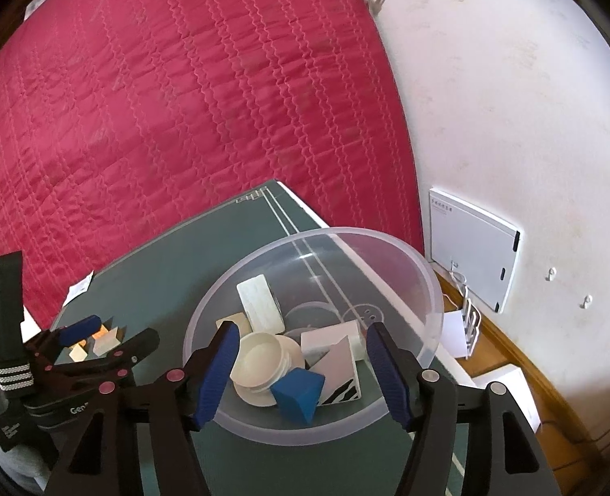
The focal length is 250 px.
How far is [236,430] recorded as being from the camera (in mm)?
120

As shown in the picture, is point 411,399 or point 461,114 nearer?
point 411,399

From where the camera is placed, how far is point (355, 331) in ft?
0.55

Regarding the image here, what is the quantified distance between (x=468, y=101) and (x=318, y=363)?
716mm

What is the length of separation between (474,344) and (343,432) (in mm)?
862

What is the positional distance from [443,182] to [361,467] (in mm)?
855

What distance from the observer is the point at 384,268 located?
0.25 metres

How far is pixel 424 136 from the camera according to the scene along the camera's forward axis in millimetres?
724

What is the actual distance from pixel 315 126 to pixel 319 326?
62.9cm

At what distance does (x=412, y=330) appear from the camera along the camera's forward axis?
18.3 cm

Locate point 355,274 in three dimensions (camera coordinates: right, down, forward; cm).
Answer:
(5.4, 2.7, 26.2)

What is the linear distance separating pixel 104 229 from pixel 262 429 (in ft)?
2.54

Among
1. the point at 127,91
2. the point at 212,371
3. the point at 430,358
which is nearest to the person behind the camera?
the point at 212,371

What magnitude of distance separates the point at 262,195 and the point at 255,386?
48.4cm

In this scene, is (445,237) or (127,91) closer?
(127,91)

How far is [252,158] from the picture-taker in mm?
667

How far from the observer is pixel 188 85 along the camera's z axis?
523 millimetres

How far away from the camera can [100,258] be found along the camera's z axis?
0.61m

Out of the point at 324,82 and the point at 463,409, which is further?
the point at 324,82

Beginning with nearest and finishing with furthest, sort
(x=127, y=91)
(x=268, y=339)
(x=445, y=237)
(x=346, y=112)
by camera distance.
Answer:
(x=268, y=339) < (x=127, y=91) < (x=346, y=112) < (x=445, y=237)

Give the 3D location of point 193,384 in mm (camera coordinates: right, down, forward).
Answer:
(-36, 44, 67)

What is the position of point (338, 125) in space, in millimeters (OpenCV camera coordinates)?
(103, -372, 693)

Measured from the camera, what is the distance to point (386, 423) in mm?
129
